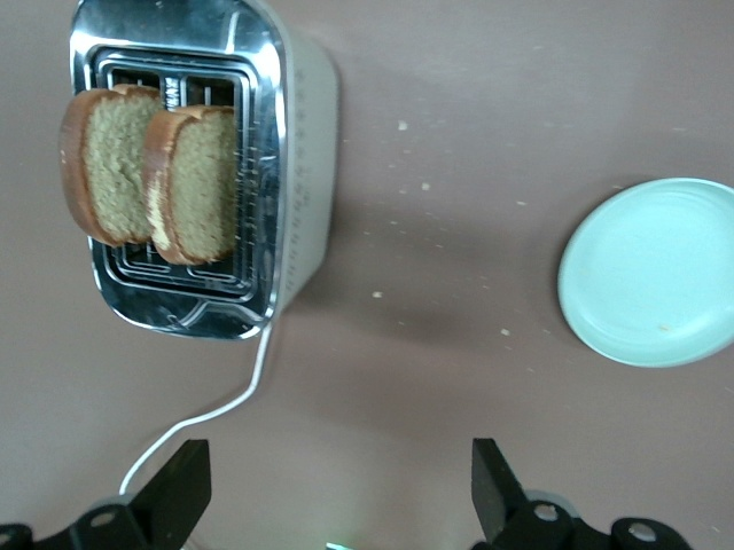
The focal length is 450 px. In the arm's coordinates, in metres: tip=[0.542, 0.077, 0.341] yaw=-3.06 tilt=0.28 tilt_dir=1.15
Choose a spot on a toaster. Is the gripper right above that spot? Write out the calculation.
Toaster: pixel (208, 52)
Where the gripper would land: (403, 233)
Offset right in the picture ≈ -0.112 m
Offset up in the picture ≈ 0.159 m
Picture right, in the arm's axes = (cos(yaw), sin(yaw)) = (cos(-3.06), sin(-3.06)) = (-0.997, -0.082)
Picture up, in the arm's axes = (-sin(yaw), cos(yaw)) = (0.082, -0.997)
Move = offset right * picture right + offset up * picture up = -0.112 * (-0.997, -0.082) + 0.159 * (0.082, -0.997) = (0.125, -0.149) m
Target = tip + move = (0.542, 0.077) + (0.125, -0.149) = (0.667, -0.072) m
Length of the move = sqrt(0.125^2 + (-0.149)^2) = 0.194 m
Lined up (within 0.02 m)? 0.194 >= 0.02, so no
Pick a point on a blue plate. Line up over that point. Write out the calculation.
Blue plate: pixel (646, 277)
Where the gripper would land: (403, 233)
Offset right in the picture ≈ 0.251 m
Offset up in the picture ≈ -0.042 m
Picture right, in the arm's axes = (cos(yaw), sin(yaw)) = (cos(-3.06), sin(-3.06)) = (-0.997, -0.082)
Picture up, in the arm's axes = (-sin(yaw), cos(yaw)) = (0.082, -0.997)
Move = offset right * picture right + offset up * picture up = 0.251 * (-0.997, -0.082) + (-0.042) * (0.082, -0.997) = (-0.254, 0.021) m
Target = tip + move = (0.542, 0.077) + (-0.254, 0.021) = (0.288, 0.098) m
Length of the move = sqrt((-0.254)^2 + 0.021^2) = 0.255 m
Lined up already (within 0.02 m)? 0.255 >= 0.02, so no
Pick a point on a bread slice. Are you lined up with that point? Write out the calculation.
Bread slice: pixel (106, 120)
Where the gripper would land: (403, 233)
Offset right in the picture ≈ -0.173 m
Offset up in the picture ≈ 0.119 m
Picture right, in the arm's axes = (cos(yaw), sin(yaw)) = (cos(-3.06), sin(-3.06)) = (-0.997, -0.082)
Picture up, in the arm's axes = (-sin(yaw), cos(yaw)) = (0.082, -0.997)
Move = offset right * picture right + offset up * picture up = -0.173 * (-0.997, -0.082) + 0.119 * (0.082, -0.997) = (0.182, -0.104) m
Target = tip + move = (0.542, 0.077) + (0.182, -0.104) = (0.724, -0.027) m
Length of the move = sqrt(0.182^2 + (-0.104)^2) = 0.210 m
Lined up (within 0.02 m)? 0.210 >= 0.02, so no
